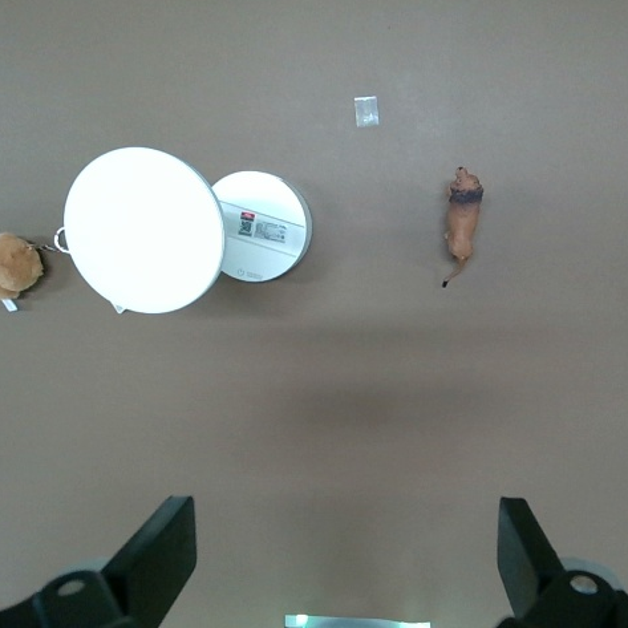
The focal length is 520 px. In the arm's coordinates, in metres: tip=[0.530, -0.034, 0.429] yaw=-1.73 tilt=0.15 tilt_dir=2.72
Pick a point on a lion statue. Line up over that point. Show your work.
Lion statue: pixel (461, 223)
Where the gripper would land: (385, 283)
Offset right in the image ≈ 0.080 m
Offset up in the image ≈ 0.068 m
Image right, in the arm's axes = (cos(yaw), sin(yaw)) = (cos(-1.73), sin(-1.73)) = (-0.159, -0.987)
Image up, in the arm's axes = (-sin(yaw), cos(yaw)) = (0.987, -0.159)
Move = offset right × image right + offset up × image up = 0.080 × (-0.159, -0.987) + 0.068 × (0.987, -0.159) = (0.054, -0.090) m
Goal = tip + move = (0.530, -0.034) + (0.054, -0.090) = (0.584, -0.124) m
Length of the move = √(0.054² + (-0.090)²) = 0.105 m
Lined up before the move (within 0.02 m)? 0.105 ≥ 0.02, so no
